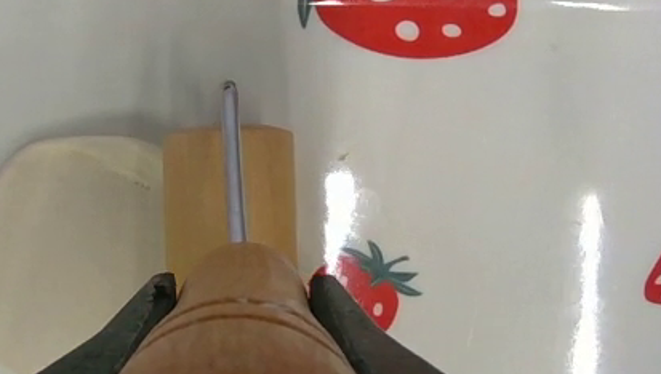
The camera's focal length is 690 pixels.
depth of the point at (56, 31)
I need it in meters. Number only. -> 0.228
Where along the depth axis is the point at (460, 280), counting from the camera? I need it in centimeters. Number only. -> 24.6
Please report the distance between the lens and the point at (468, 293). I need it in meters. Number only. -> 0.247
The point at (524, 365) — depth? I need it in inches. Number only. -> 9.8
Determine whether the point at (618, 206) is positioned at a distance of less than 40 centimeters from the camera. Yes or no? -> Yes
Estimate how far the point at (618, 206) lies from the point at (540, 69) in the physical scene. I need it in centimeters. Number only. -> 5.5
